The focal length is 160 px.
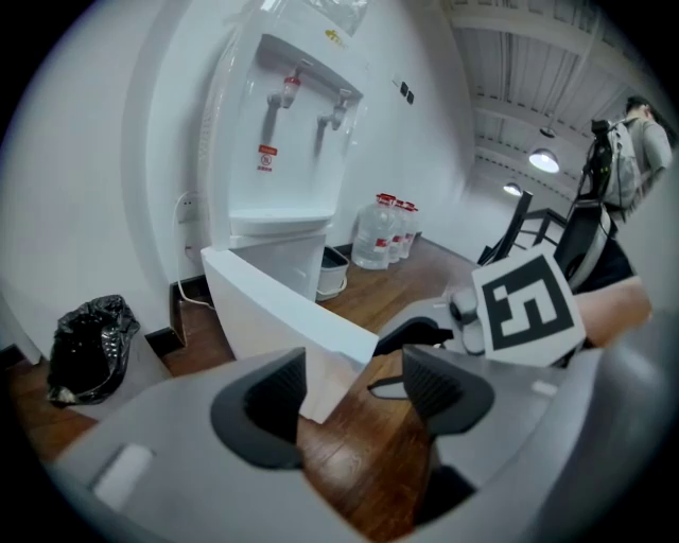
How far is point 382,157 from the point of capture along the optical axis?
0.980 m

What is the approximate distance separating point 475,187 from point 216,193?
5180 mm

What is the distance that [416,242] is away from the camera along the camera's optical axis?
2.083 m

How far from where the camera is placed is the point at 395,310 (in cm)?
78.3

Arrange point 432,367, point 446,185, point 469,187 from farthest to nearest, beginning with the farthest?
point 469,187, point 446,185, point 432,367

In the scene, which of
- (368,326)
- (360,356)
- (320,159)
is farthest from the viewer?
(368,326)

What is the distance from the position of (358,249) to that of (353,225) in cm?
18.8

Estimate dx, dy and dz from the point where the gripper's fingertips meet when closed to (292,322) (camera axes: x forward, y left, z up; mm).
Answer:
(40, 58, -1)

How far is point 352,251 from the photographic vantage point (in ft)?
3.722

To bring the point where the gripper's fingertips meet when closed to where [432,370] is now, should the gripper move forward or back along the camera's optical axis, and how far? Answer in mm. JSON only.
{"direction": "back", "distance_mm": 34}

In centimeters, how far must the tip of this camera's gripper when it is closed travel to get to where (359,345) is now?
3.8

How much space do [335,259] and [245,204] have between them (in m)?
0.563

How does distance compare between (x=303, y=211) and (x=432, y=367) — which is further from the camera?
(x=303, y=211)

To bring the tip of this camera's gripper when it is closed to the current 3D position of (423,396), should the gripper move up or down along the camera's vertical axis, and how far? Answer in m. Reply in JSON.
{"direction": "down", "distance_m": 0.031}

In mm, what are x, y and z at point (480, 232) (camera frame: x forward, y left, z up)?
(3423, -3648, 946)

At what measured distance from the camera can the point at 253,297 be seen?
15.9 cm

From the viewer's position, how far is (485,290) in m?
0.094

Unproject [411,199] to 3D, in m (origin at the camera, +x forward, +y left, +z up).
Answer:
(1.581, -0.743, 0.746)

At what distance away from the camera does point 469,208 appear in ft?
11.273

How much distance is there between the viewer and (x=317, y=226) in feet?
1.132

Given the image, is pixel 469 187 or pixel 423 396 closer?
pixel 423 396

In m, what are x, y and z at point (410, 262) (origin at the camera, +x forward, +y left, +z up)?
(1.391, -0.614, 0.053)

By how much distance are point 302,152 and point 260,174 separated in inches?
3.83

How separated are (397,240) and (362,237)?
1.070 feet

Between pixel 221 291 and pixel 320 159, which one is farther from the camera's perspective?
pixel 320 159

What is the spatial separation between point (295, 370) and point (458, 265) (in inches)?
86.89

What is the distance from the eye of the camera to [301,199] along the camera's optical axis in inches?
12.71
